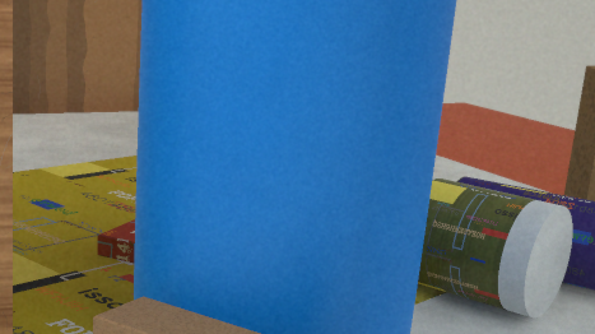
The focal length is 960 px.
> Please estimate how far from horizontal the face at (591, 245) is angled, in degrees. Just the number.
75
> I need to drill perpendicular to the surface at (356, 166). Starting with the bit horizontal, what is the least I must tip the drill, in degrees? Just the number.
0
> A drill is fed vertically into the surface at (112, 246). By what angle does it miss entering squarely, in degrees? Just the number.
90
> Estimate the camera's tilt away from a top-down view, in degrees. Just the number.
77
